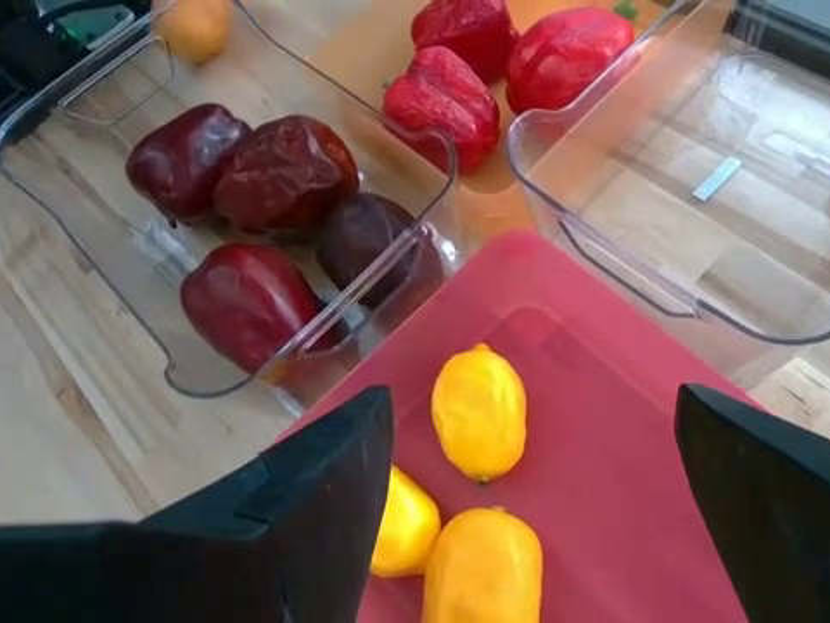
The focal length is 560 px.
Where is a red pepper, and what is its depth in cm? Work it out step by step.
Location: (438, 97)
Endpoints: (406, 74), (497, 141)
Size in the image = √((497 - 406)² + (141 - 74)²) = 113 px
Actual size ≈ 7.0 cm
Distance = focal length × actual size / size in the image = 560 × 7.0 / 113 = 34.7 cm
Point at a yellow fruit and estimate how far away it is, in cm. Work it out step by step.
Location: (479, 390)
Endpoints: (478, 345), (478, 480)
Size in the image = 480 - 345 = 135 px
Actual size ≈ 6.8 cm
Distance = focal length × actual size / size in the image = 560 × 6.8 / 135 = 28.2 cm
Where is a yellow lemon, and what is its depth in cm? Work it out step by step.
Location: (410, 516)
Endpoints: (398, 575), (418, 485)
Size in the image = √((418 - 398)² + (575 - 485)²) = 92 px
Actual size ≈ 4.1 cm
Distance = focal length × actual size / size in the image = 560 × 4.1 / 92 = 25.0 cm
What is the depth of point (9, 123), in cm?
47.2
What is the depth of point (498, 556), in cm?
24.9
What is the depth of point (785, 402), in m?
0.303
